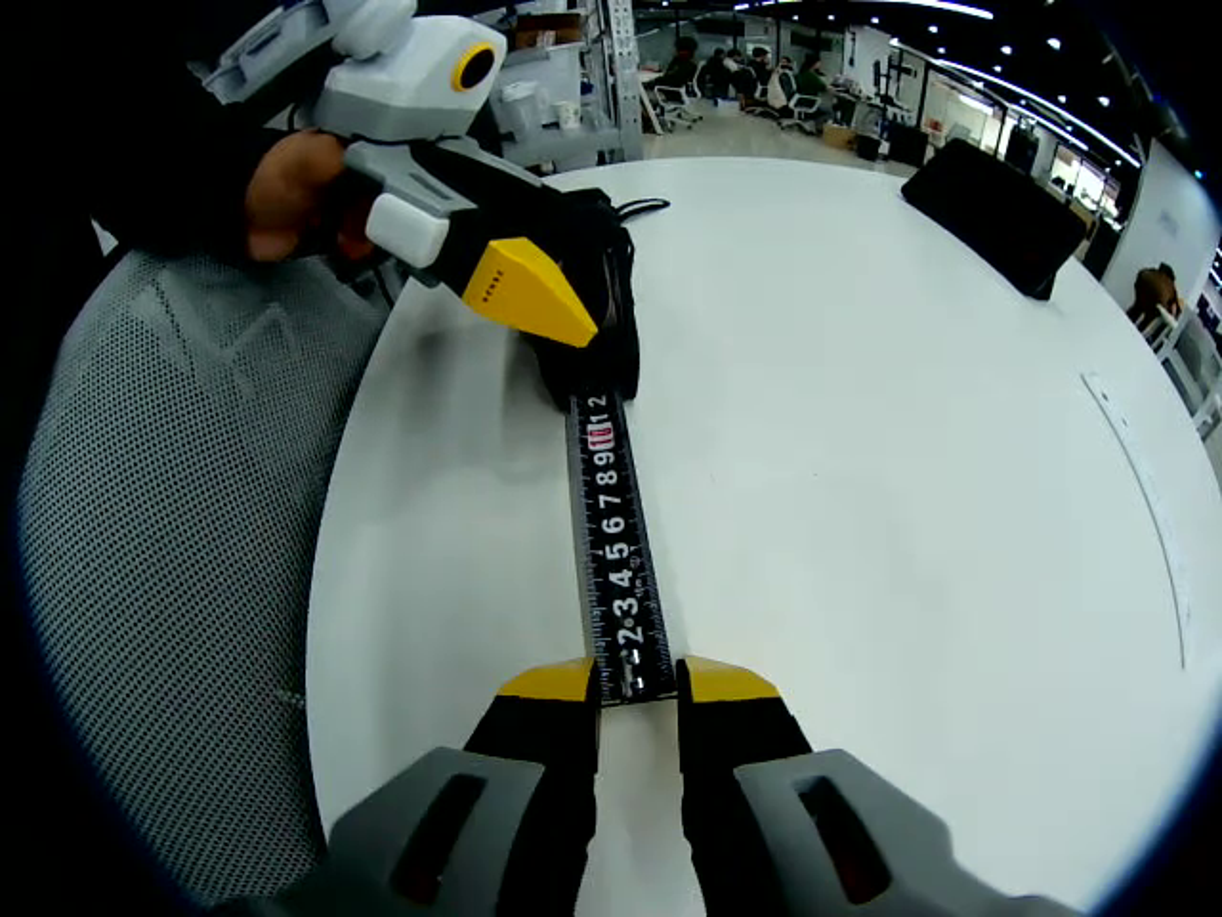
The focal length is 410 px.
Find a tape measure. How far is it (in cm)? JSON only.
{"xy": [625, 629], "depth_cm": 11.9}
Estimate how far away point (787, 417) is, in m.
0.177
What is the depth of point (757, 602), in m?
0.136
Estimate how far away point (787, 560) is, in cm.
14.3
